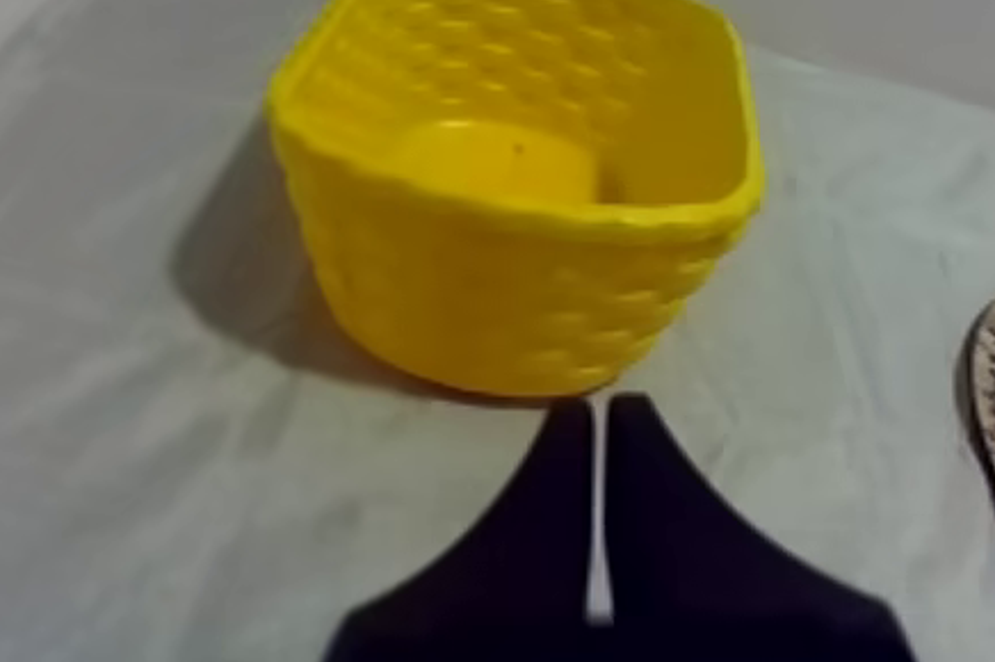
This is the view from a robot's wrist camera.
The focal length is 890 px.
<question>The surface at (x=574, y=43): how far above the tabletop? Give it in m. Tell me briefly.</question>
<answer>Its height is 0.064 m.</answer>
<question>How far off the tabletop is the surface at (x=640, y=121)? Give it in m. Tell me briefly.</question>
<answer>It's 0.035 m up.</answer>
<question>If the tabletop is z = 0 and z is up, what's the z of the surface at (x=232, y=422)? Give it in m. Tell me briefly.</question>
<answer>Its height is 0.000 m.</answer>
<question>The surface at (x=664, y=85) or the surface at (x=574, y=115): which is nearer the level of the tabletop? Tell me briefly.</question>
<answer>It's the surface at (x=574, y=115).</answer>
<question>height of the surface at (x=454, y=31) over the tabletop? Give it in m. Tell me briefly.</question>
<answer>Its height is 0.060 m.</answer>
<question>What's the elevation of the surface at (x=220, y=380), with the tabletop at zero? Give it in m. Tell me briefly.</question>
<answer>It's 0.000 m up.</answer>
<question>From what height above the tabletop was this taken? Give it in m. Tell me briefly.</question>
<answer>The camera is at 0.281 m.</answer>
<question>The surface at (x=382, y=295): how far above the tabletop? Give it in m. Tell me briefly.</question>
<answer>Its height is 0.051 m.</answer>
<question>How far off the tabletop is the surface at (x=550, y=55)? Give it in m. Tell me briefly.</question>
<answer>It's 0.053 m up.</answer>
